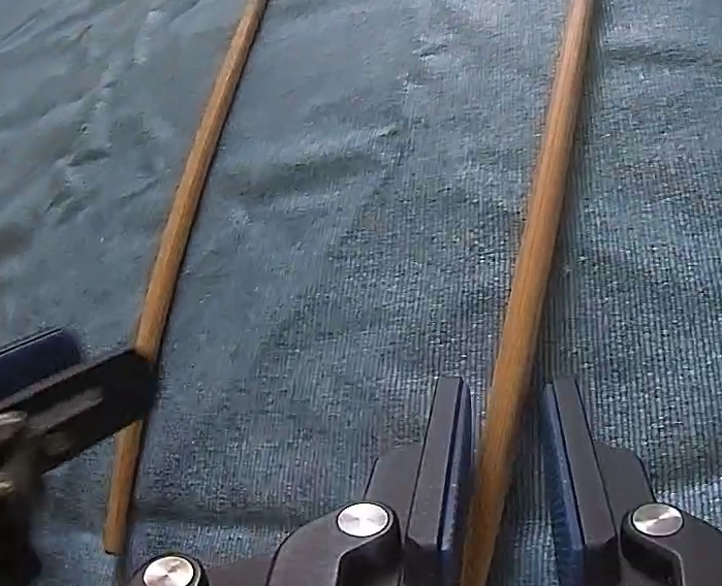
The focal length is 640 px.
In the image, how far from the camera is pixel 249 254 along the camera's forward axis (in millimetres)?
185

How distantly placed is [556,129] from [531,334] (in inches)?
2.24

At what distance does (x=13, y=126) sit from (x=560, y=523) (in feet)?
1.139

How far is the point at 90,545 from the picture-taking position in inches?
6.49

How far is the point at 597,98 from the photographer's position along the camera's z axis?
0.513 ft

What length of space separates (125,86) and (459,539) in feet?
0.846

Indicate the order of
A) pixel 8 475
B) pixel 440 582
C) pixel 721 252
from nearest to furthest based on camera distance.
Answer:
pixel 440 582 → pixel 8 475 → pixel 721 252

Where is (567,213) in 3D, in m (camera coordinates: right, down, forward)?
(0.049, -0.019, 0.146)

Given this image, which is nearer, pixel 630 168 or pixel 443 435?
pixel 443 435

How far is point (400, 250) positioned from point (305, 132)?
62 mm

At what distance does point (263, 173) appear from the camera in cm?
19.8

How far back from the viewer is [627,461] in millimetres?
93

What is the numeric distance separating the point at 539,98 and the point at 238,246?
9.8cm

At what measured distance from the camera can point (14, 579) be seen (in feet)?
0.278

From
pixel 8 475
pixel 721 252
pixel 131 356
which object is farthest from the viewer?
pixel 131 356

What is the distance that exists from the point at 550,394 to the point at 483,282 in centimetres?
4.0

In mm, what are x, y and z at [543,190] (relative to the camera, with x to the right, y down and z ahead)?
(44, -25, 148)

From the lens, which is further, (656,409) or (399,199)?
(399,199)

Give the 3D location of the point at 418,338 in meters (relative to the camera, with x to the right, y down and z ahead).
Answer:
(0.013, 0.011, 0.149)

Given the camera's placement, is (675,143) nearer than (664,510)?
No

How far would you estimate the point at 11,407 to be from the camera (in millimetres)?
129

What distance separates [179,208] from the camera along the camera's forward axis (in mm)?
205

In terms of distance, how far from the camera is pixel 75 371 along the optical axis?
0.144 m
